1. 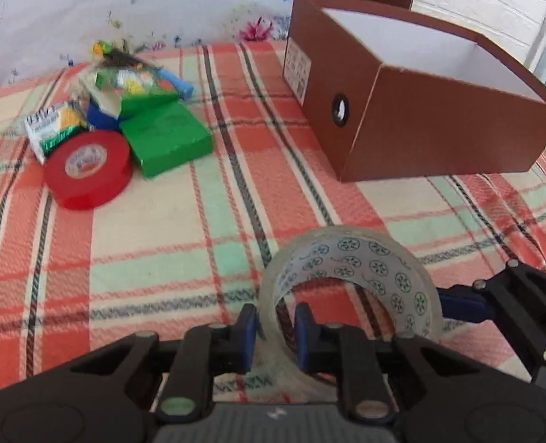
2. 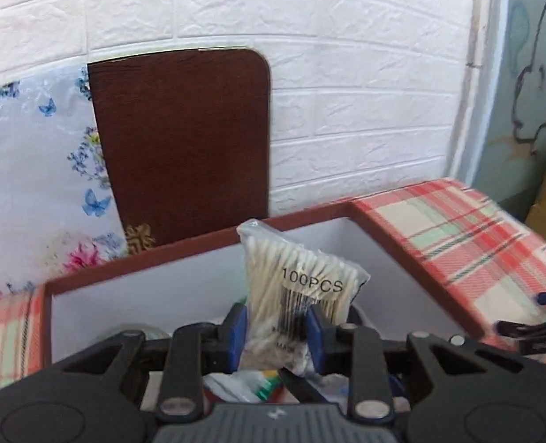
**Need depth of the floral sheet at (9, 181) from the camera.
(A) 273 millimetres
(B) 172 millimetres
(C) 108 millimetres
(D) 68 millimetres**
A

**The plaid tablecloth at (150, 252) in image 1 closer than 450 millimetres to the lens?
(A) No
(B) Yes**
B

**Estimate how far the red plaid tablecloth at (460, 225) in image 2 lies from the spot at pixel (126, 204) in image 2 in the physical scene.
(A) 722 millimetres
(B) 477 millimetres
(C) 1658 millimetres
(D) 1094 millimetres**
B

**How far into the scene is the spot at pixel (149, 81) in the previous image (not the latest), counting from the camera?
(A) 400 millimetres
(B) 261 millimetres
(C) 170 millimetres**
B

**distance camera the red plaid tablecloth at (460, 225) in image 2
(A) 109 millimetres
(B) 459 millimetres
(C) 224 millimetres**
B

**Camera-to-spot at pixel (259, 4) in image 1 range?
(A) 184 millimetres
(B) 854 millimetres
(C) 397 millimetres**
C

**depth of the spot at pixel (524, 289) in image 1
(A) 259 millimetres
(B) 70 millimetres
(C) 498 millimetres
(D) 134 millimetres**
D

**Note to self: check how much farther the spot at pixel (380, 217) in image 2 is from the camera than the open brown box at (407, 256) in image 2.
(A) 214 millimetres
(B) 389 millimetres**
A

